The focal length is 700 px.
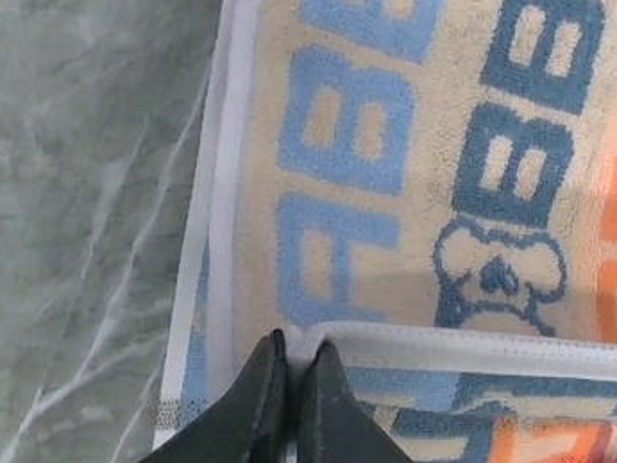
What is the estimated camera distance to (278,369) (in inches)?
4.82

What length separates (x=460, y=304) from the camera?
0.690 feet

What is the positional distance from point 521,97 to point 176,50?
104 mm

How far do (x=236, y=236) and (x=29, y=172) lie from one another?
55mm

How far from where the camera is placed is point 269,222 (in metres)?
0.19

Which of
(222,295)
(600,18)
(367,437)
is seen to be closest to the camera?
(367,437)

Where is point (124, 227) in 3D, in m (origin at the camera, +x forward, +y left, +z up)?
(0.195, 0.051, 0.001)

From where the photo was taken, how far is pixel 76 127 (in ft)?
0.60

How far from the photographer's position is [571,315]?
22.5 cm

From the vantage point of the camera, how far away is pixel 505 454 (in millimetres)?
264

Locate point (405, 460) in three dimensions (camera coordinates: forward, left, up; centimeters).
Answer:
(8.4, -1.2, -2.8)

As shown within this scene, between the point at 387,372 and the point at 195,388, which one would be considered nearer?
the point at 387,372

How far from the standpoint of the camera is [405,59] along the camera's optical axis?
200mm

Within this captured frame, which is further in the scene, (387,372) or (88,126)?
(88,126)

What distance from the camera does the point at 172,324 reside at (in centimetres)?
20.9

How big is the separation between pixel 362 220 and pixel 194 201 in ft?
0.16

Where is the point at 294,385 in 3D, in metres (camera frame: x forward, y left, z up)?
(0.120, 0.002, -0.027)

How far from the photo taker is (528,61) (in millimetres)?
214

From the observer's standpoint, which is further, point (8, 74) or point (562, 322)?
point (562, 322)

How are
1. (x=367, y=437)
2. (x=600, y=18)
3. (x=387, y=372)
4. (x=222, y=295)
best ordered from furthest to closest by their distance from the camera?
1. (x=600, y=18)
2. (x=222, y=295)
3. (x=387, y=372)
4. (x=367, y=437)

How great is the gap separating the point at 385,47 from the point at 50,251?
10.7cm

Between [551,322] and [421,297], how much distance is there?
4.9 cm

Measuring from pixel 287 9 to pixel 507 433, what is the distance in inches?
6.80
